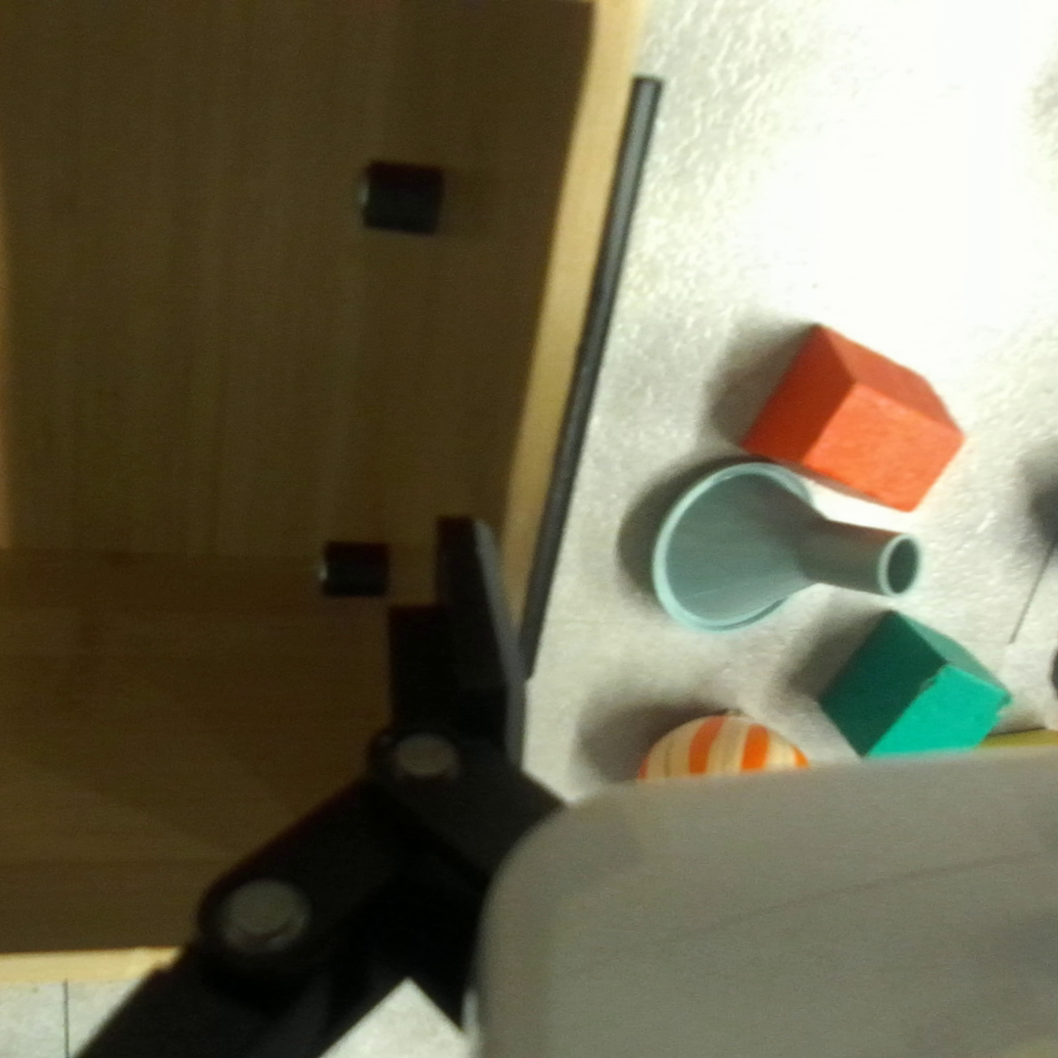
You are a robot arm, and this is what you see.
Is the red block near (855, 417)'s width bigger than 2 centimetres?
Answer: Yes
Judging from the image, how far is the orange-striped white ball near (721, 748) from the open wooden drawer near (154, 391)? Roughly is fine. Say it as you would aloud.
Answer: Nineteen centimetres
Which object, the red block near (855, 417) or the orange-striped white ball near (721, 748), has more distance to the camera?
Answer: The orange-striped white ball
Can you tell me whether the open wooden drawer near (154, 391) or the grey-green plastic funnel near (721, 549) is closer to the camera?
Answer: The open wooden drawer
